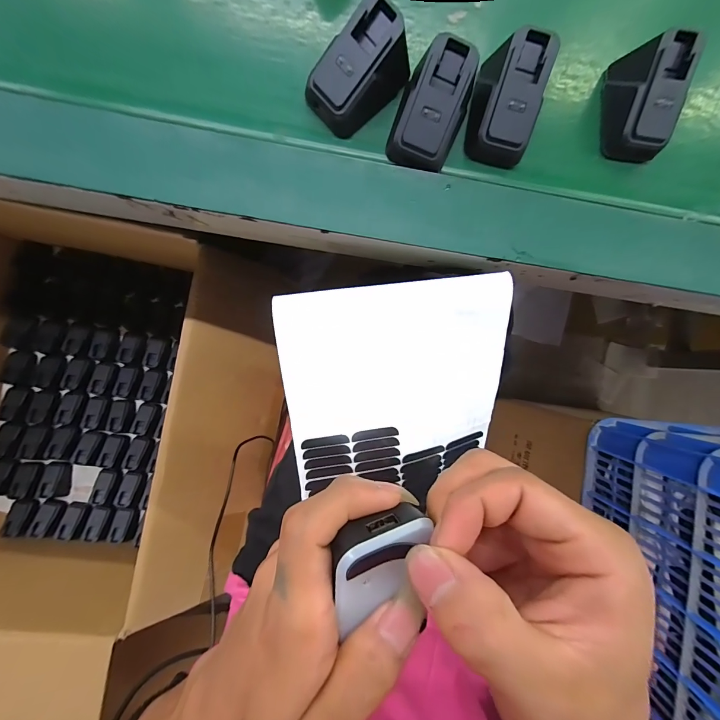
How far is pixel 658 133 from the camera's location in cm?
23.5

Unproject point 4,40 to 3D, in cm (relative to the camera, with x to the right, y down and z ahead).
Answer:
(-107.9, -97.1, 102.8)

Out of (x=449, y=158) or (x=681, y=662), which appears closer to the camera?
(x=449, y=158)

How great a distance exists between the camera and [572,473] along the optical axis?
28.07 inches

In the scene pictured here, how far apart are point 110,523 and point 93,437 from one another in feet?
0.561

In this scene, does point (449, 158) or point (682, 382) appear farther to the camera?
point (682, 382)

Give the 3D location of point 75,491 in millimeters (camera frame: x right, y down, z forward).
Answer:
(-568, 264, 676)

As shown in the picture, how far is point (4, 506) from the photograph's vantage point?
0.644 m

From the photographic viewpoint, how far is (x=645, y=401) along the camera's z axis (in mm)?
1081

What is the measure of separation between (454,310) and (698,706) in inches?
22.87

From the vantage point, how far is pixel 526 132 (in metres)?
0.227

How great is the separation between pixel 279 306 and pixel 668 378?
1309 millimetres

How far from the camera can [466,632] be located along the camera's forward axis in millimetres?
105

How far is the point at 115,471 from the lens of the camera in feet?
2.177

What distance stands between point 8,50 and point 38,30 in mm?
121

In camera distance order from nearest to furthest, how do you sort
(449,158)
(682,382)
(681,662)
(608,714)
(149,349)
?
(608,714) < (449,158) < (681,662) < (149,349) < (682,382)

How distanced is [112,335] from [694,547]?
3.187 ft

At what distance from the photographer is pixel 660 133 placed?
23.5cm

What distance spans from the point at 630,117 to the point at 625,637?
11.86 inches

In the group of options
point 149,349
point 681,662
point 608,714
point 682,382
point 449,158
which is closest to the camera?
point 608,714

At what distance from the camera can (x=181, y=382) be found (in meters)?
0.492

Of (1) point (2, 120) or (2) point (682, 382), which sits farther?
(2) point (682, 382)

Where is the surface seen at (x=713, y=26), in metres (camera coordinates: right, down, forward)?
(0.973, -0.918, 0.933)
